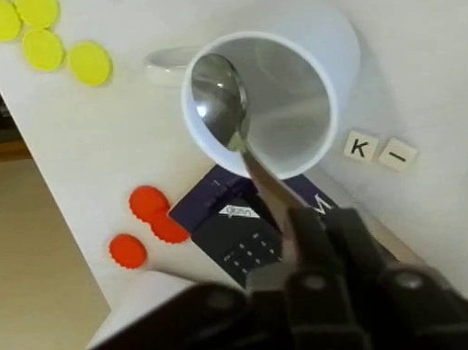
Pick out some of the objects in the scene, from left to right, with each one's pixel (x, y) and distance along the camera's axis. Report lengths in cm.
yellow plastic chip: [42, 49]; 49.3 cm
yellow plastic chip: [90, 63]; 48.5 cm
red plastic chip: [127, 251]; 56.2 cm
red plastic chip: [146, 203]; 52.8 cm
red plastic chip: [164, 228]; 52.9 cm

